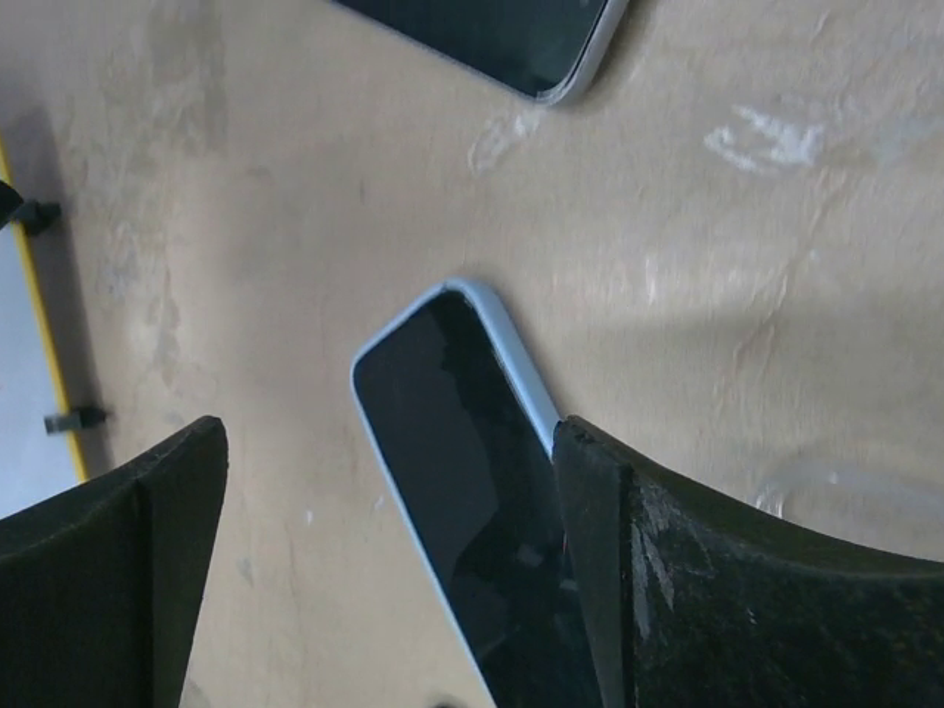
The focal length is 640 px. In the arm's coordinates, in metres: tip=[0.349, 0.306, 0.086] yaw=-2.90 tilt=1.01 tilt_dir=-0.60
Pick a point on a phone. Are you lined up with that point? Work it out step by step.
Phone: pixel (456, 409)
Where the gripper would land if it went straight down: (555, 381)
Offset right in the image ≈ -0.031 m
Offset up in the image ≈ -0.013 m
Image right, in the arm's axes = (cos(yaw), sin(yaw)) = (cos(-2.90), sin(-2.90)) = (-0.971, -0.239)
Image up, in the arm's axes = (-sin(yaw), cos(yaw)) = (0.239, -0.971)
Move = offset right × image right + offset up × image up = -0.031 × (-0.971, -0.239) + (-0.013) × (0.239, -0.971) = (0.027, 0.020) m
Goal = tip + move = (0.349, 0.306) + (0.027, 0.020) = (0.376, 0.326) m
Length of the move = √(0.027² + 0.020²) = 0.034 m
Lined up (within 0.02 m)? 0.034 ≥ 0.02, so no
